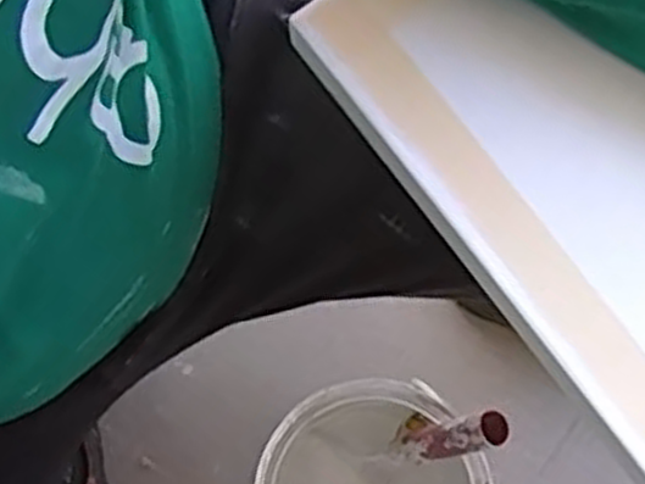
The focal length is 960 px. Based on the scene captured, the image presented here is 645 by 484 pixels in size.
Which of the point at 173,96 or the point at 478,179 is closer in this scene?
the point at 478,179

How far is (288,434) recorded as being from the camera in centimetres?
68.0

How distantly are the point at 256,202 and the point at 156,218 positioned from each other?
77 millimetres

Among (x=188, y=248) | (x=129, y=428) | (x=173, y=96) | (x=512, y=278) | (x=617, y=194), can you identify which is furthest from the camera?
(x=129, y=428)

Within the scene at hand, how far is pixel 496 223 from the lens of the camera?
0.339 meters

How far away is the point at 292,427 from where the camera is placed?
681 millimetres

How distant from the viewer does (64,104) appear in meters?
0.323

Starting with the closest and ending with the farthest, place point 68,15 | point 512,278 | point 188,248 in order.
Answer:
1. point 68,15
2. point 512,278
3. point 188,248

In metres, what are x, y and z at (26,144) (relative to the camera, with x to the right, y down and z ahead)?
(-0.098, -0.032, 0.317)

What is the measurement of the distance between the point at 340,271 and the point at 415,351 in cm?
43.1

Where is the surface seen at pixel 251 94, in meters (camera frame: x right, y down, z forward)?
(-0.036, -0.074, 0.485)

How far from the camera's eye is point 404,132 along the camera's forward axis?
1.135 feet

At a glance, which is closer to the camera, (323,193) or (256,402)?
(323,193)

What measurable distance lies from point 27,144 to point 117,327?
0.156 meters

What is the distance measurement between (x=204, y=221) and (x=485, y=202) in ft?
0.619

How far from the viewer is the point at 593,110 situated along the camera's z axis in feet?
1.224

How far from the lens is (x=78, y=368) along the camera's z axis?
456mm

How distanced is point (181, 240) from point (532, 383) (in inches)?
20.15

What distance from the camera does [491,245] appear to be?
1.111 feet

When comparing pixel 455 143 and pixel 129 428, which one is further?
pixel 129 428

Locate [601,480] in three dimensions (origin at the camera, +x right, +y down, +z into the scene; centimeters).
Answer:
(25.2, 21.6, 86.1)

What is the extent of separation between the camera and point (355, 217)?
1.587ft

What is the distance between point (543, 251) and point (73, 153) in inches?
6.70
